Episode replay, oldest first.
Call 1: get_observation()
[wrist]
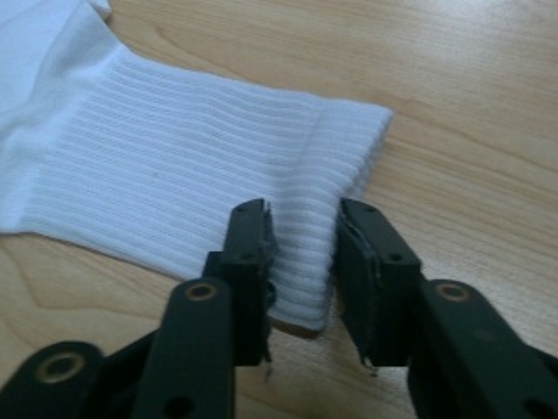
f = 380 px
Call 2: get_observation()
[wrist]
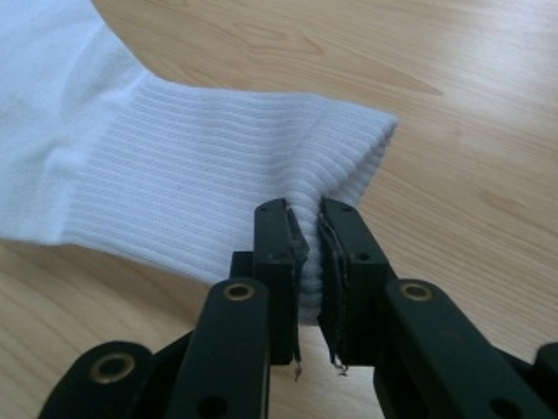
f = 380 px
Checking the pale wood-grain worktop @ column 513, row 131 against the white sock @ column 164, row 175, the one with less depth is the white sock.
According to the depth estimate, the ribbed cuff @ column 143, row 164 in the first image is 12.9 cm from the camera.
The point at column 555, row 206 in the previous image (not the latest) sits 12.0 cm from the camera.
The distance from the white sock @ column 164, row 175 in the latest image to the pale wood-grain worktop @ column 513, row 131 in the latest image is 17.8 cm.
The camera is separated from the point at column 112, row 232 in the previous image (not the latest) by 12.0 cm.
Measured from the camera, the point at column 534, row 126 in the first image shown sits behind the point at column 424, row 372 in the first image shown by 6.4 cm.
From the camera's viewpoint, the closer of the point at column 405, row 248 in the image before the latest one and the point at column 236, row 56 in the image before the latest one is the point at column 405, row 248 in the image before the latest one.
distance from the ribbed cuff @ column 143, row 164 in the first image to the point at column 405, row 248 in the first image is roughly 9.3 cm
